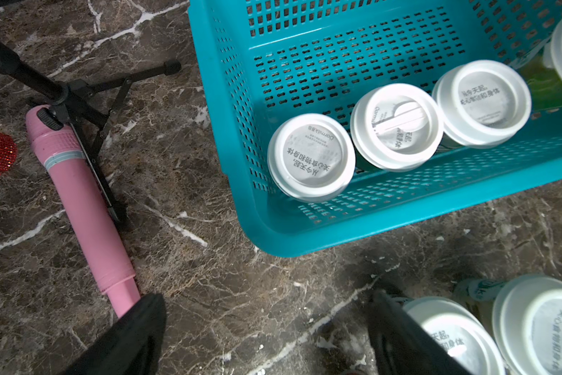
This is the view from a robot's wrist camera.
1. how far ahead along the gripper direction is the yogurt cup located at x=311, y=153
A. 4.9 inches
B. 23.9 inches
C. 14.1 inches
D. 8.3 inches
A
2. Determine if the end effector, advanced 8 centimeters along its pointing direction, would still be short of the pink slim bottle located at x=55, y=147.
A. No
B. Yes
B
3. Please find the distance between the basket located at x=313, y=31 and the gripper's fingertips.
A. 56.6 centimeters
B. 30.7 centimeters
B
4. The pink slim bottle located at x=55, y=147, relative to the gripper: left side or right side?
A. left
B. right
A
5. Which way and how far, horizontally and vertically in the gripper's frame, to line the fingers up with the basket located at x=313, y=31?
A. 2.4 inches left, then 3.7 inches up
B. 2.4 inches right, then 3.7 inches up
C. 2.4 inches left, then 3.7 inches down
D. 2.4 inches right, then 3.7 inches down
B
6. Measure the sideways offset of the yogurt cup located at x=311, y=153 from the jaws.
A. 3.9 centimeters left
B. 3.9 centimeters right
B
